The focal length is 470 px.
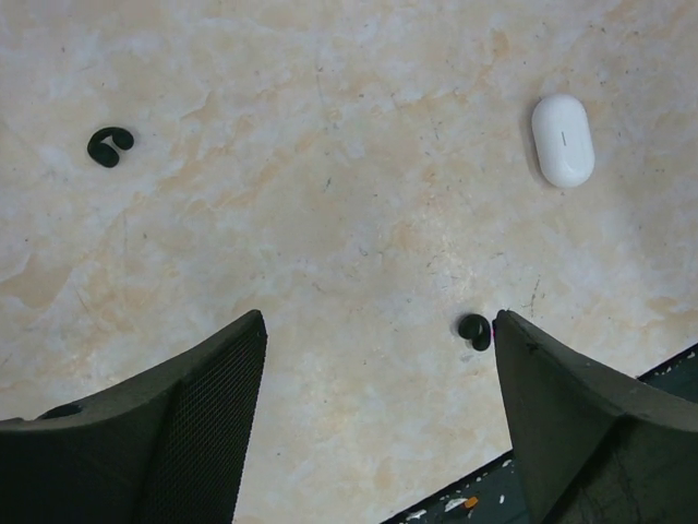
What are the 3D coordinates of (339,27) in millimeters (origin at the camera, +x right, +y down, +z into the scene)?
(-6, -160, 323)

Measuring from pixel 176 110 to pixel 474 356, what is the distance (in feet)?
0.86

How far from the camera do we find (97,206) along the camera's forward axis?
0.30 meters

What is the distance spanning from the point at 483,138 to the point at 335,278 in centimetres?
14.8

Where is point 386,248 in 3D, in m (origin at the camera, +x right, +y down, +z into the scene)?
(0.027, -0.009, 0.328)

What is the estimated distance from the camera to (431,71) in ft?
1.09

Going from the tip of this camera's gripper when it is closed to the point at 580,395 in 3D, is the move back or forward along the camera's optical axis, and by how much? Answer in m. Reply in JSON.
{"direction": "back", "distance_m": 0.065}

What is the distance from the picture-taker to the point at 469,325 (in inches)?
12.85

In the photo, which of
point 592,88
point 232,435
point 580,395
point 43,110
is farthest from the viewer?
point 592,88

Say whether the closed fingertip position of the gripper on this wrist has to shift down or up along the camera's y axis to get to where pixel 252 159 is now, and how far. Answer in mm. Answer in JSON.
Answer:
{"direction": "up", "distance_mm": 87}

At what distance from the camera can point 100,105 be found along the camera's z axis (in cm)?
30.4

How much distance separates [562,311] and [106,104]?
1.128ft

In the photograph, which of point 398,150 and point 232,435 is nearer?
point 232,435

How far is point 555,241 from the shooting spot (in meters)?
0.34

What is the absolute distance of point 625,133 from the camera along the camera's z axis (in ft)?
1.15

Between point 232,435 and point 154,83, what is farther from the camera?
point 154,83

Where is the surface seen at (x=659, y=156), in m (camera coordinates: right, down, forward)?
(0.246, -0.084, 0.355)

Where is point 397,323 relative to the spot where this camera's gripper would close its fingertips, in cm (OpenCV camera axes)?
(2.4, 2.4, 18.0)

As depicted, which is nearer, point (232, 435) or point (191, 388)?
point (191, 388)

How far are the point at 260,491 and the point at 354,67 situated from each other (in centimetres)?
29.4

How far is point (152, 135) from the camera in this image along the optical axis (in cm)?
30.8

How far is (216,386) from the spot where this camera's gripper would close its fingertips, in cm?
6.0

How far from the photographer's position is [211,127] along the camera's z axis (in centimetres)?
31.3

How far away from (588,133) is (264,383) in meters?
0.28

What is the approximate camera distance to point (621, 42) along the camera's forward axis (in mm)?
351

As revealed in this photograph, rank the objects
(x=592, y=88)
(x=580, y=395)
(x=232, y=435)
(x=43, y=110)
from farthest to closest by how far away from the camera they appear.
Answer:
(x=592, y=88), (x=43, y=110), (x=232, y=435), (x=580, y=395)

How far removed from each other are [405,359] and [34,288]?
240 millimetres
